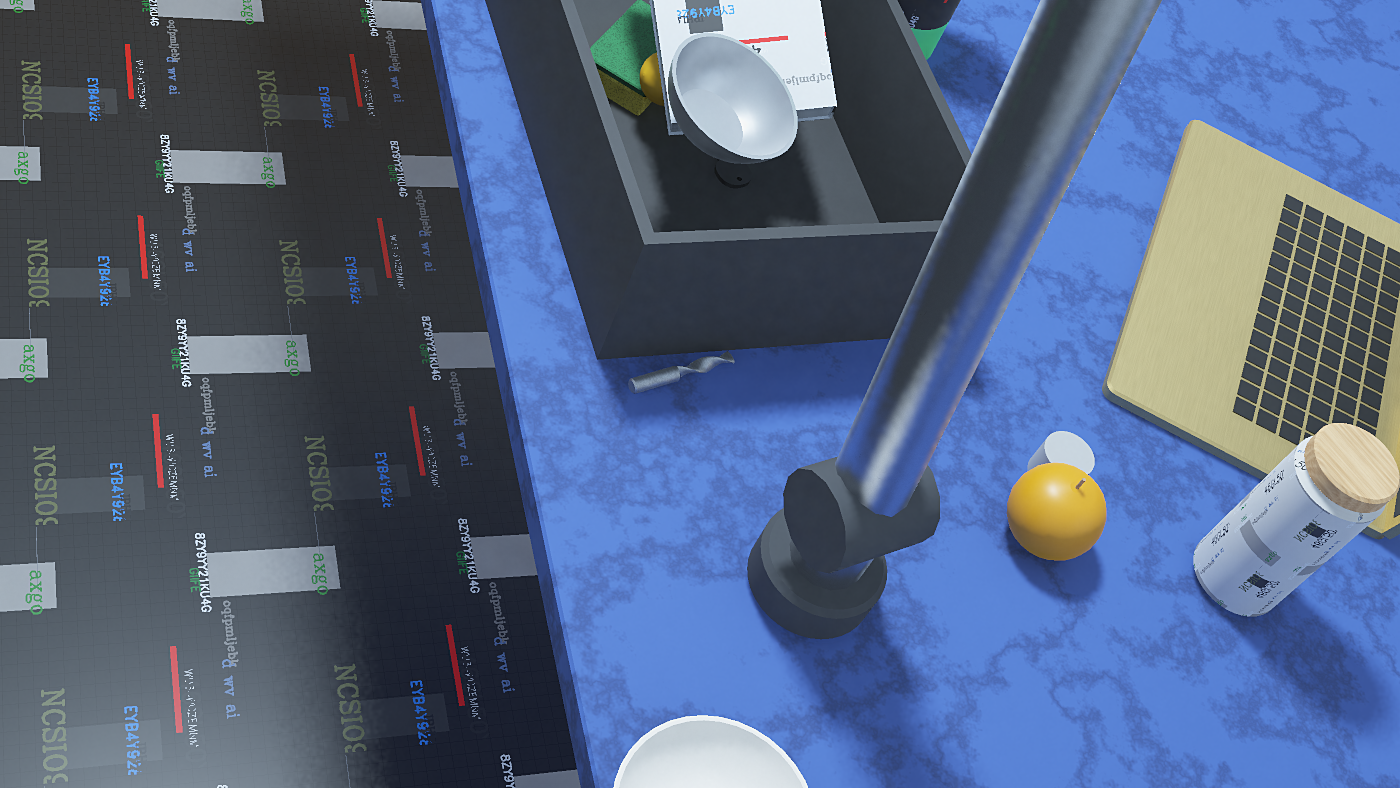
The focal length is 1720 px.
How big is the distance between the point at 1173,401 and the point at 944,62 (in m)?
0.355

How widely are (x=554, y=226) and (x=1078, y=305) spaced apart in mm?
404

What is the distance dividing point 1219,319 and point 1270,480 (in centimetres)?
24.2

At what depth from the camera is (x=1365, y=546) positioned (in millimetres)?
1238

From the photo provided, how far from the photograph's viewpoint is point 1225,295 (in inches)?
52.49

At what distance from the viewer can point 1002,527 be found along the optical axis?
3.777 ft

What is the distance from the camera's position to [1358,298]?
1376mm

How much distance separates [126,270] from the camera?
7.052 ft

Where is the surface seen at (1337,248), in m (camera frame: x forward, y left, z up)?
(1.405, -0.522, 0.119)

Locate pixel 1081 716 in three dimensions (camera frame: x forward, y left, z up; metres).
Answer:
(1.082, -0.240, -0.203)

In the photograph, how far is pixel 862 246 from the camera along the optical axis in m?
1.111

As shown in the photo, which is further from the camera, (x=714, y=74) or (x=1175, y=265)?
(x=1175, y=265)

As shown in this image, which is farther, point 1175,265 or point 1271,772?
point 1175,265

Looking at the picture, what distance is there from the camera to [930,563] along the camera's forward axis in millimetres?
1116

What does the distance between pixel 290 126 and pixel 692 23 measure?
1294 mm

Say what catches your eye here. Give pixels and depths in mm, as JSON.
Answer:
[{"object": "bowl", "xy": [730, 100], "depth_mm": 1190}]

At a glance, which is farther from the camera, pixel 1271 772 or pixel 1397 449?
pixel 1397 449

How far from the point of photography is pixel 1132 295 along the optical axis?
131.3cm
